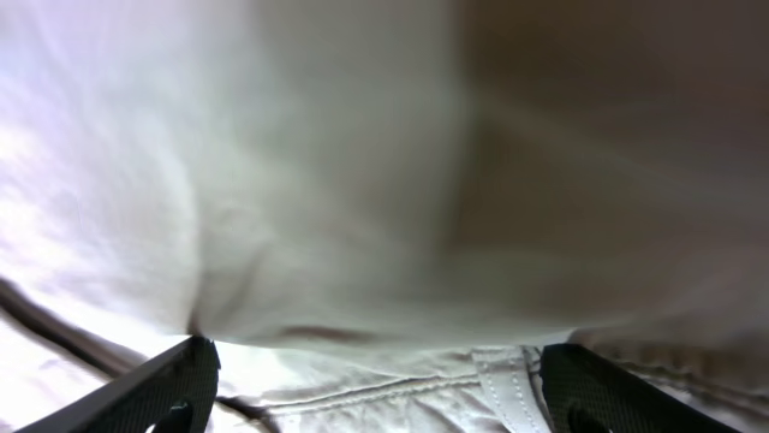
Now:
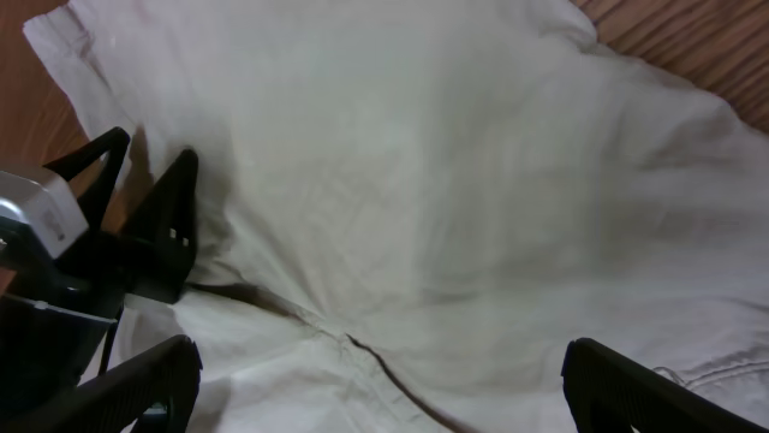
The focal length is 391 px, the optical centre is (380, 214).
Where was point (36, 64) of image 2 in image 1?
out of view
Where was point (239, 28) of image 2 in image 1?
out of view
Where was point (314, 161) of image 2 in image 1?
out of view
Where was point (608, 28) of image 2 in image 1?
out of view
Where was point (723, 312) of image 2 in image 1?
out of view
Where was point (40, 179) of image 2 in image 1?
moved
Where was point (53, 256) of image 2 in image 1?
moved
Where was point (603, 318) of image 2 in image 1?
out of view
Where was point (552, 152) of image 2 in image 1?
out of view
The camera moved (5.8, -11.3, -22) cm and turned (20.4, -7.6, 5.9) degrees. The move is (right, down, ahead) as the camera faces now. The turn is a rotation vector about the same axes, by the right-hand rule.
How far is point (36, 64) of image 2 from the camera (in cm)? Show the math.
In image 1: out of view, so can't triangulate
Estimated depth ≈ 32.0 cm
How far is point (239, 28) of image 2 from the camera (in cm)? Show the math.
In image 1: out of view, so can't triangulate
Estimated depth ≈ 25.0 cm
